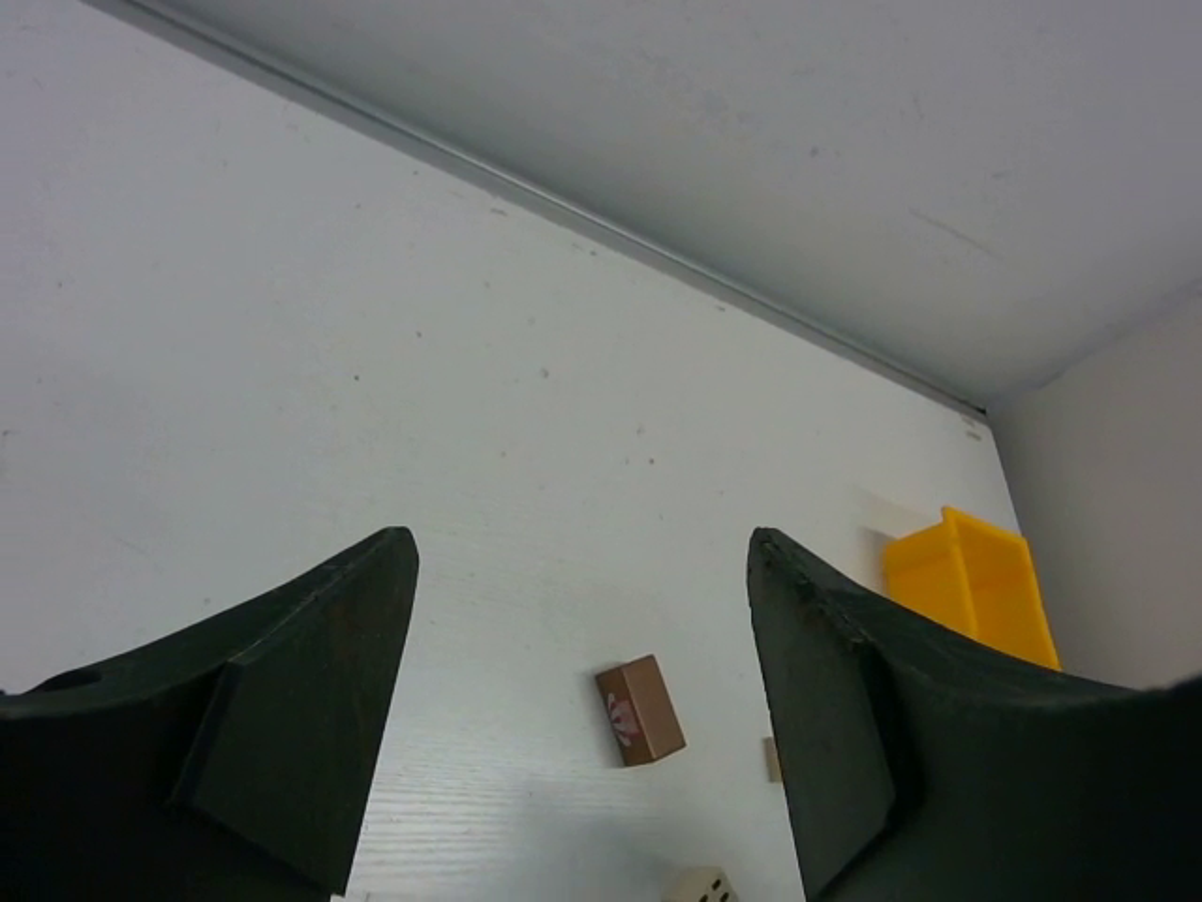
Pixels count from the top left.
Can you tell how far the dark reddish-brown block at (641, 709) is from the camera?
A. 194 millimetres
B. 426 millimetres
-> B.
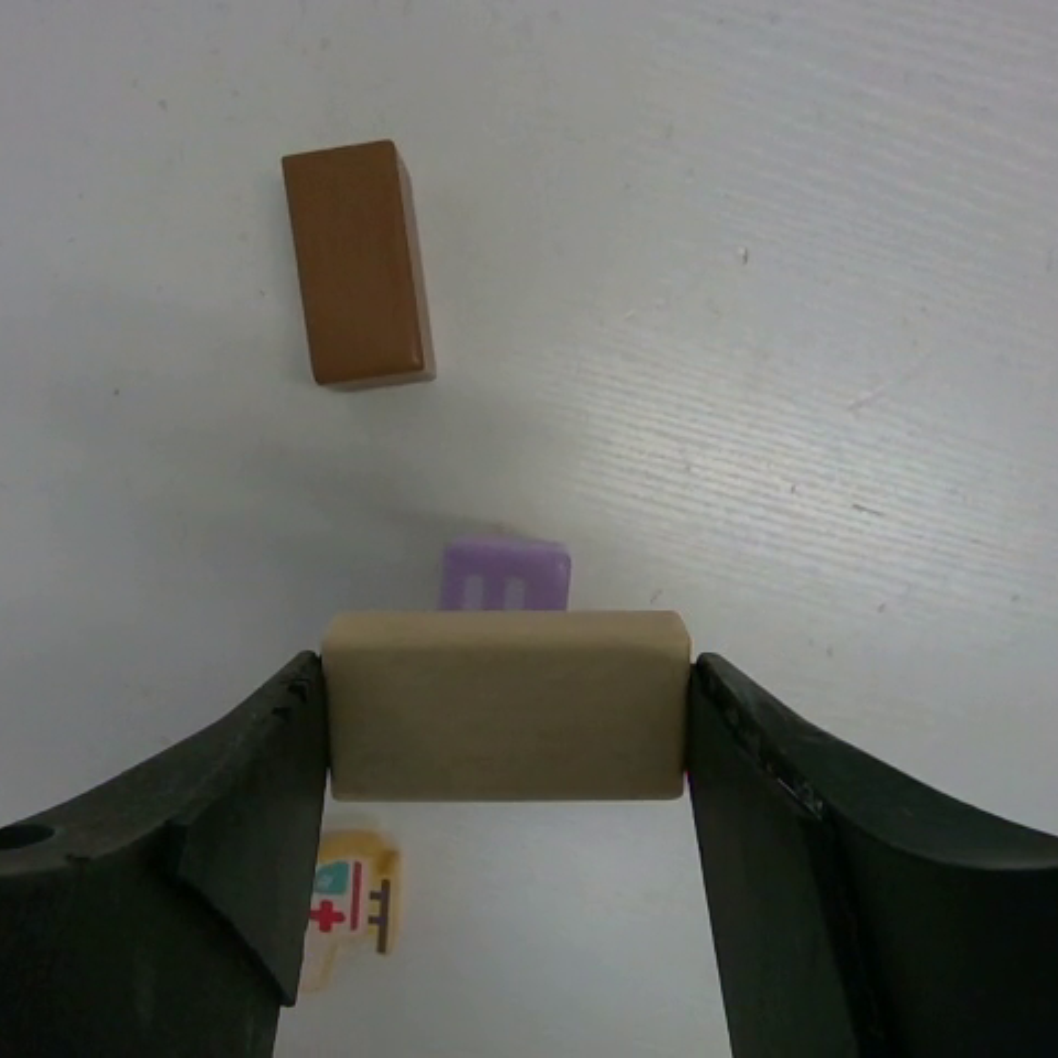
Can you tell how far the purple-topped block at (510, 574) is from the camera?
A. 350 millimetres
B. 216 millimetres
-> B.
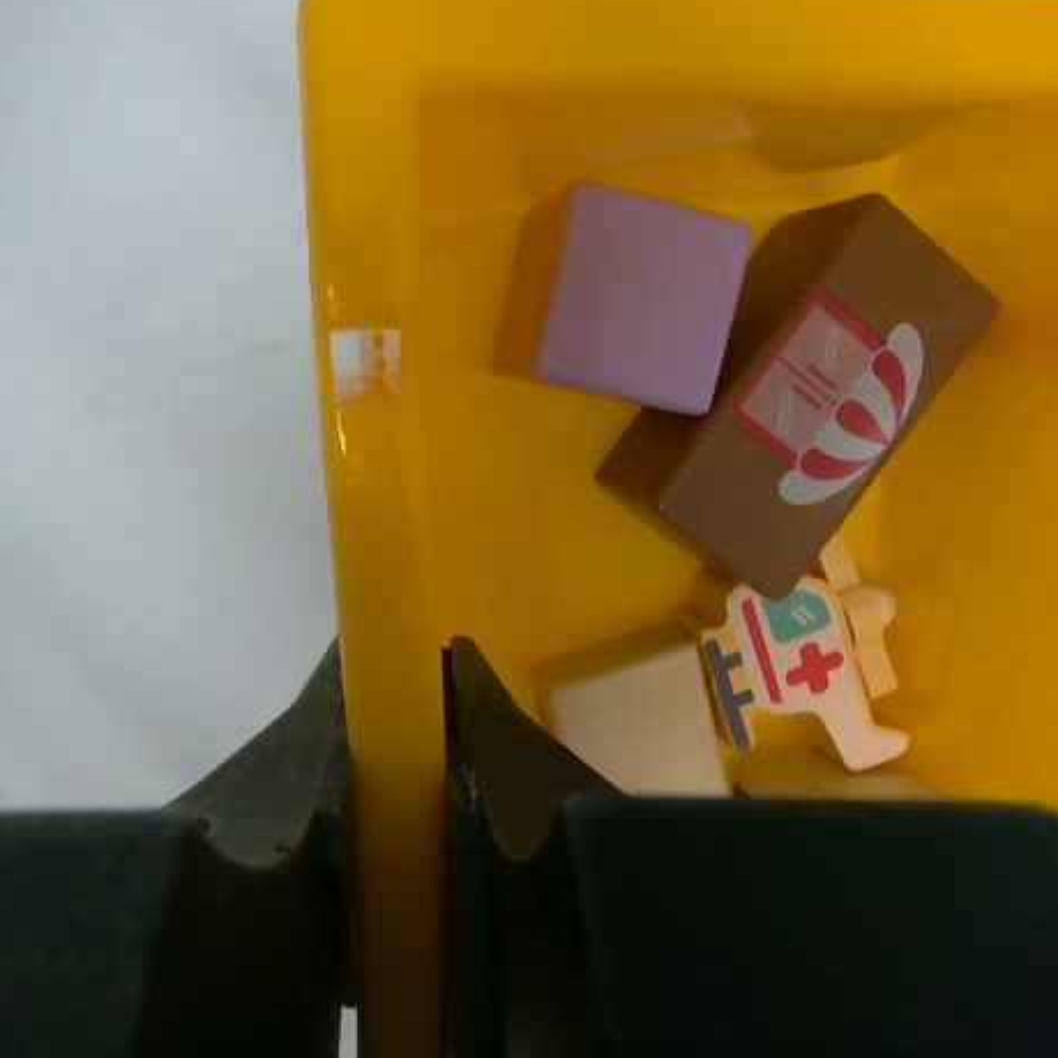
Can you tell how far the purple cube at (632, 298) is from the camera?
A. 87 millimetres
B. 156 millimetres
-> B.
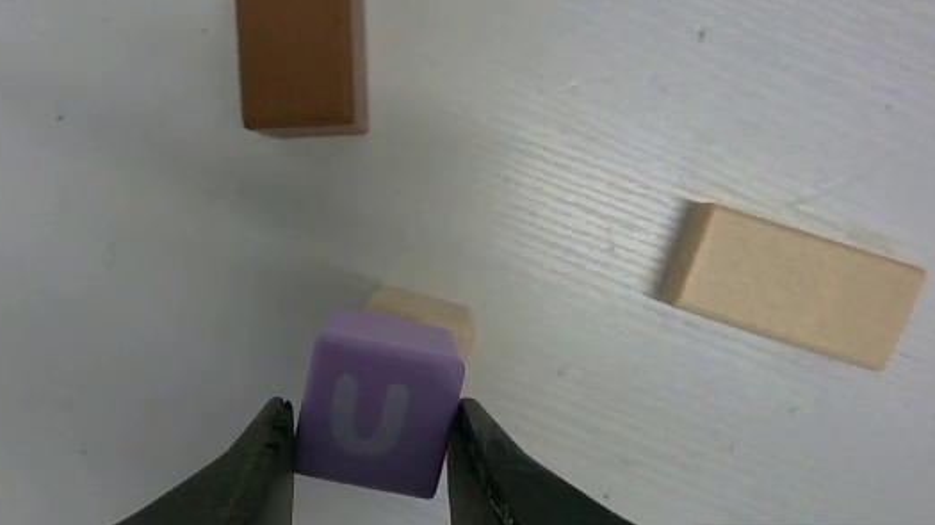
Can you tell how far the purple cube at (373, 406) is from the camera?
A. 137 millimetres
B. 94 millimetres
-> A.
